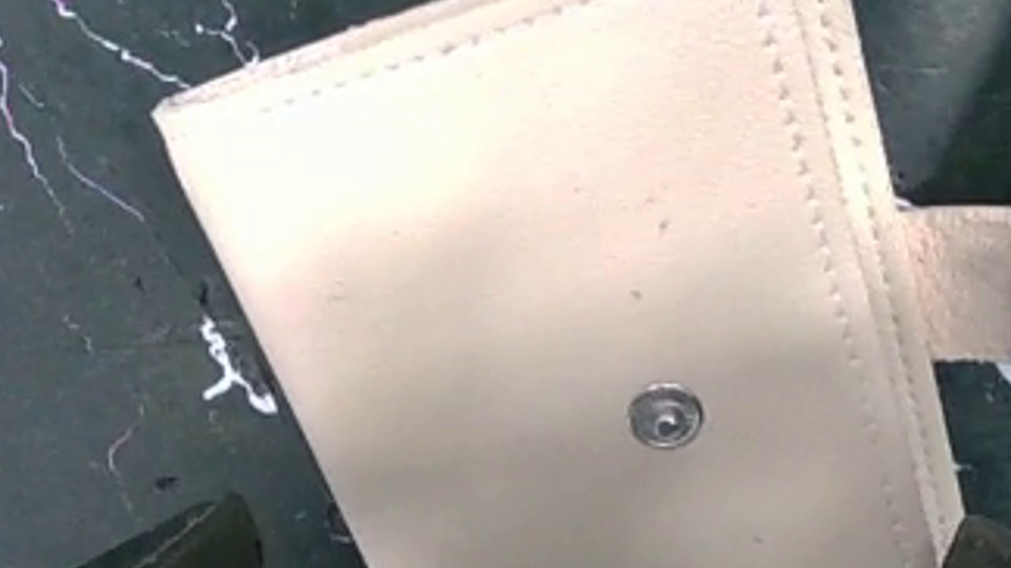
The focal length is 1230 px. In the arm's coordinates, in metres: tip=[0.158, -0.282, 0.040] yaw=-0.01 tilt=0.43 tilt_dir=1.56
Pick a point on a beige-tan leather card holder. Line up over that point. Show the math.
Beige-tan leather card holder: pixel (591, 291)
Spot straight below the gripper: (594, 519)
Offset right in the picture ≈ 0.000 m
Offset up in the picture ≈ 0.031 m
Picture right, in the arm's axes = (cos(yaw), sin(yaw)) = (cos(-0.01), sin(-0.01)) = (1.000, -0.010)
Picture up, in the arm's axes = (-sin(yaw), cos(yaw)) = (0.010, 1.000)
Move = offset right * picture right + offset up * picture up = 0.000 * (1.000, -0.010) + 0.031 * (0.010, 1.000) = (0.000, 0.031) m
Goal = tip + move = (0.158, -0.282) + (0.000, 0.031) = (0.158, -0.251) m
Distance to move = sqrt(0.000^2 + 0.031^2) = 0.031 m
Lined up already (within 0.02 m)? 0.031 >= 0.02, so no
